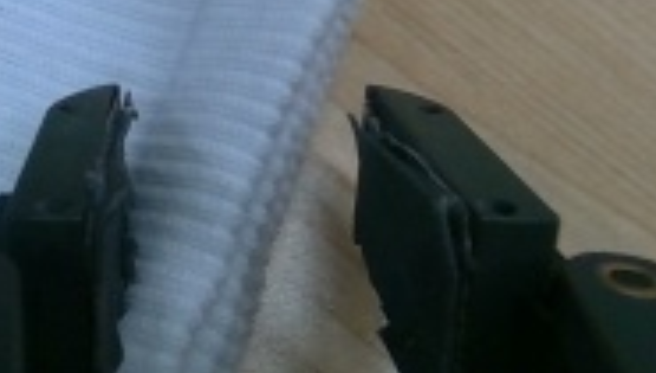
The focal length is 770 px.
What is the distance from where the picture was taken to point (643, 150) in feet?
0.436

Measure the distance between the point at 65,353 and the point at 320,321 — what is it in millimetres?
50

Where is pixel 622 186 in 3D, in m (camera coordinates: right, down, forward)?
(0.044, -0.001, 0.131)

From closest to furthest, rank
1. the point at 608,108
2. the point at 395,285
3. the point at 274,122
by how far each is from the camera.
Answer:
the point at 395,285 → the point at 274,122 → the point at 608,108

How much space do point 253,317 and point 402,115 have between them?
3.9 cm

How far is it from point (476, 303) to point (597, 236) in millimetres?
55

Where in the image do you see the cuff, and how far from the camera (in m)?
(232, 197), 0.097 m

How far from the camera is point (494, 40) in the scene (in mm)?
135

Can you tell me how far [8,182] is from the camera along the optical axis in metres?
0.098

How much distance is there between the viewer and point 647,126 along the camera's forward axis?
5.29 inches

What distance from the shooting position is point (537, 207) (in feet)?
0.259

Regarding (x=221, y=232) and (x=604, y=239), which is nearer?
(x=221, y=232)

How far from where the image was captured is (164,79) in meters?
0.119

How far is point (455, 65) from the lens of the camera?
13.3 cm

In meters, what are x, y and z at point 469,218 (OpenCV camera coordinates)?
(0.013, 0.003, 0.078)

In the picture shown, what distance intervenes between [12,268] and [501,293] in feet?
0.150

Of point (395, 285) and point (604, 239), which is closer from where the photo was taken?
point (395, 285)

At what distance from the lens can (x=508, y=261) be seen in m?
0.078
